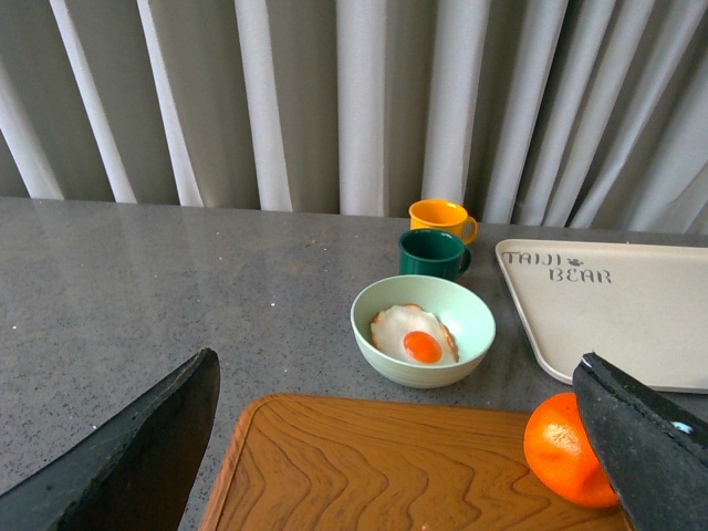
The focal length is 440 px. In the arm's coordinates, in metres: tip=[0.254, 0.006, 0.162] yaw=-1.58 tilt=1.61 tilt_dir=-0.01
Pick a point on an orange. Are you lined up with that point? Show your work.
Orange: pixel (564, 451)
Going straight down, the gripper lands: below the image
Gap right in the image ~ 0.131 m
Gap up in the image ~ 0.114 m
Image right, in the arm's axes = (cos(yaw), sin(yaw)) = (cos(-1.58), sin(-1.58)) = (-0.009, -1.000)
Image up, in the arm's axes = (-sin(yaw), cos(yaw)) = (1.000, -0.009)
Move = gap right * image right + gap up * image up = 0.131 * (-0.009, -1.000) + 0.114 * (1.000, -0.009) = (0.113, -0.132) m
Goal = tip + move = (0.254, 0.006) + (0.113, -0.132) = (0.367, -0.126) m
Distance to move = sqrt(0.113**2 + (-0.132)**2) = 0.174 m
Lined up (within 0.02 m)? 0.174 >= 0.02, so no
